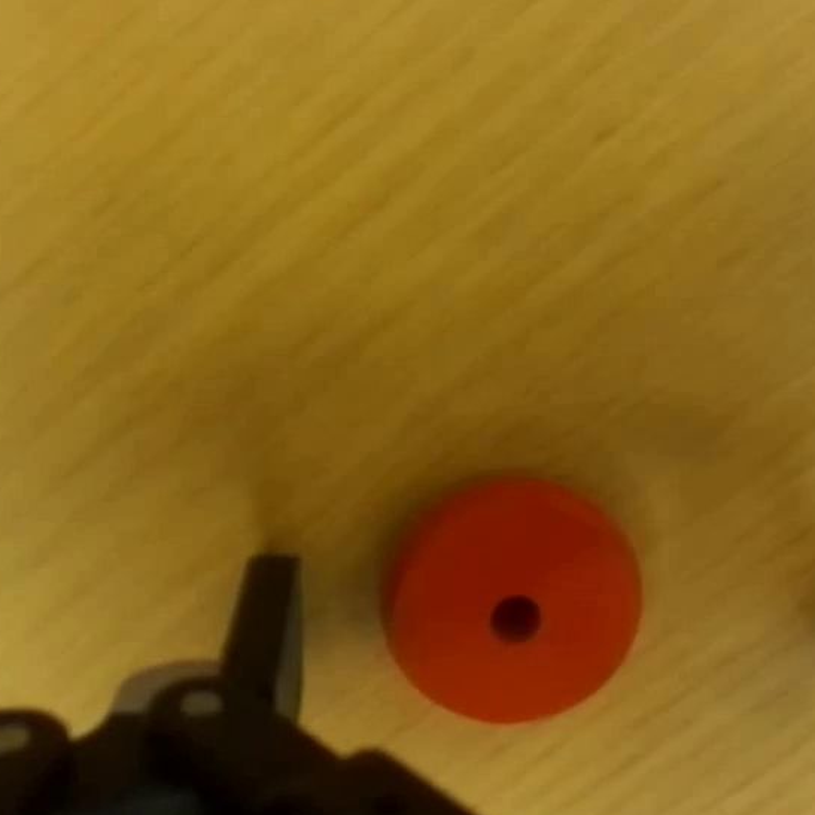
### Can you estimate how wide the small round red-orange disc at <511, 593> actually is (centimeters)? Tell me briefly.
The small round red-orange disc at <511, 593>: about 3.6 cm.

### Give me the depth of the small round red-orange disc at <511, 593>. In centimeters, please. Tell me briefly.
Roughly 15.4 cm.

